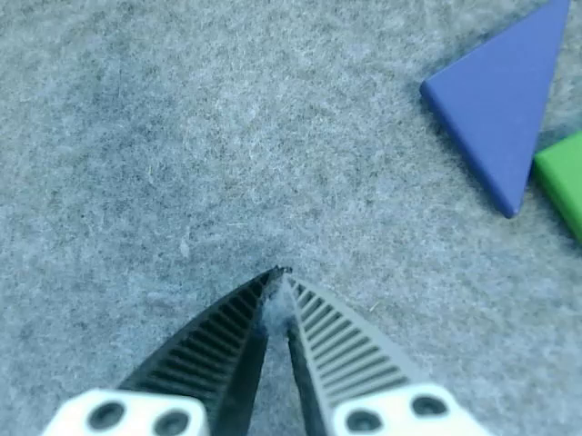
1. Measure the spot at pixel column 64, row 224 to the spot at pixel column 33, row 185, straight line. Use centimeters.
It's about 2.1 cm.
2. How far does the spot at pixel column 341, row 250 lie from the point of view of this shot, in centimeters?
It's 12.7 cm away.
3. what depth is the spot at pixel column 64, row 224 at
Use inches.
Looks like 6.0 in.
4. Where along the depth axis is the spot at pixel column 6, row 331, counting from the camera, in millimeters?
155 mm, roughly.
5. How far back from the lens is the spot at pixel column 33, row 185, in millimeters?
It's roughly 157 mm from the lens.
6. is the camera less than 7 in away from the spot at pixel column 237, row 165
Yes
